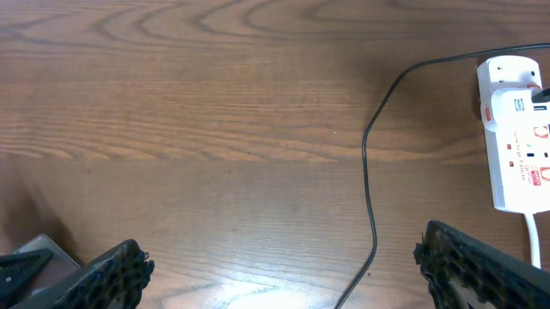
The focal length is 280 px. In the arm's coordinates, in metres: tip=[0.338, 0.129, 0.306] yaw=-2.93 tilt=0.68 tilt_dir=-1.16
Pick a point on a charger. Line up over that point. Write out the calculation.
Charger: pixel (514, 98)
Going straight down, the gripper lands at: (307, 228)
Error right in the image: about 0.249 m
Error up in the image: about 0.153 m
Image right, in the arm's axes = (cos(yaw), sin(yaw)) = (cos(-2.93), sin(-2.93)) = (-0.978, -0.210)
Image up, in the arm's axes = (-sin(yaw), cos(yaw)) = (0.210, -0.978)
Move = error right * image right + error up * image up = 0.249 * (-0.978, -0.210) + 0.153 * (0.210, -0.978) = (-0.211, -0.202) m
Goal = tip + move = (0.338, 0.129) + (-0.211, -0.202) = (0.127, -0.073) m
Length of the move = sqrt((-0.211)^2 + (-0.202)^2) = 0.292 m
Lined up before the move (within 0.02 m)? 0.292 >= 0.02, so no
